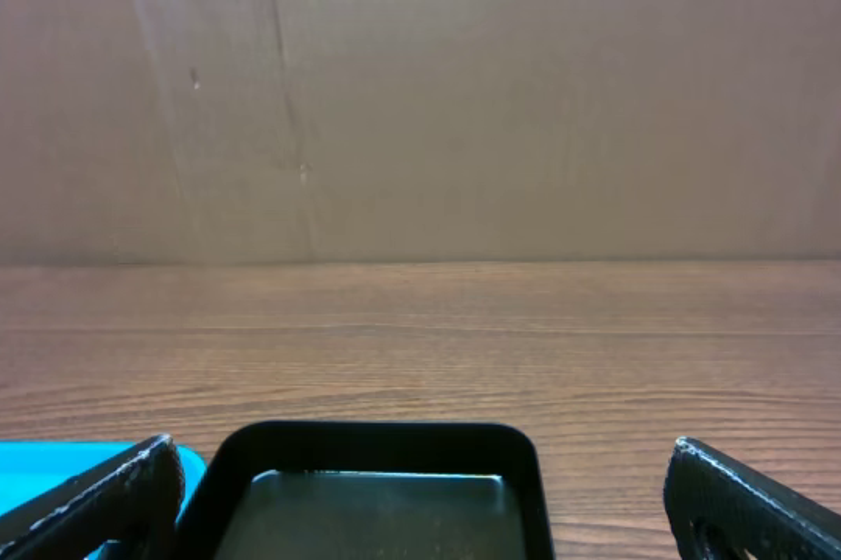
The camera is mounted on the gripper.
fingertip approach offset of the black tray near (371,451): 175mm
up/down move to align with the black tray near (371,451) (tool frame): 164mm down
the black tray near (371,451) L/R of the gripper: left
